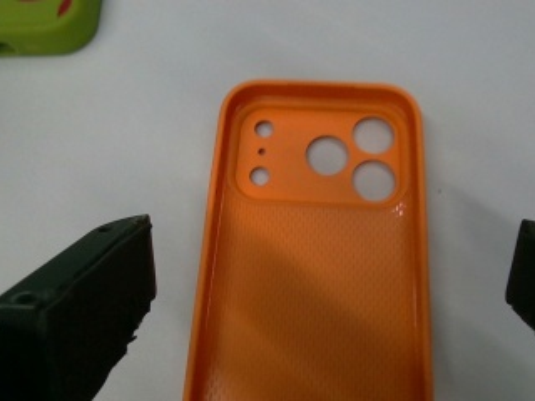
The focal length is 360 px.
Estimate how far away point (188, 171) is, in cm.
14.2
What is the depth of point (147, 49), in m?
0.161
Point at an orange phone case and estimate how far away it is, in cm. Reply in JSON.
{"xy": [316, 251], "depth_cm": 12.9}
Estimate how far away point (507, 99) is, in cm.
14.6
